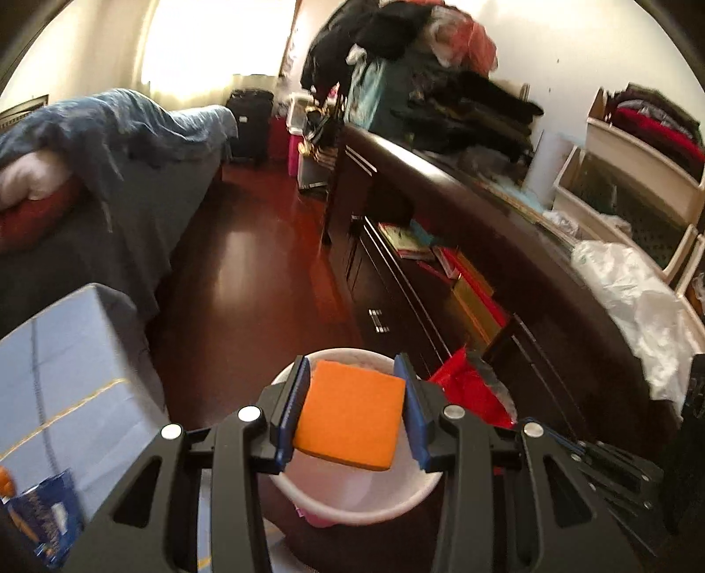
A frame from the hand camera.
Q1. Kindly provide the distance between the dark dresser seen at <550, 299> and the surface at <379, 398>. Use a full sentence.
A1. As the crow flies, the dark dresser seen at <550, 299> to the surface at <379, 398> is 294 mm.

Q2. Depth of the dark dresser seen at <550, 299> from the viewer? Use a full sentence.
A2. The z-distance from the camera to the dark dresser seen at <550, 299> is 268 mm.

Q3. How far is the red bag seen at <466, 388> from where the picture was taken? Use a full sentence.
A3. The range from the camera to the red bag seen at <466, 388> is 165 mm.

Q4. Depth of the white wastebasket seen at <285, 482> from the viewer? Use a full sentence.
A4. The range from the camera to the white wastebasket seen at <285, 482> is 204 mm.

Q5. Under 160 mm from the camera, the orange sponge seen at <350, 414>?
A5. Yes

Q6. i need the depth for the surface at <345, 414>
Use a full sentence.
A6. The z-distance from the camera to the surface at <345, 414> is 85 mm.

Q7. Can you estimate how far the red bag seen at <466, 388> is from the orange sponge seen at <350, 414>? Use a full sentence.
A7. In the real scene, the orange sponge seen at <350, 414> and the red bag seen at <466, 388> are separated by 115 mm, point to point.

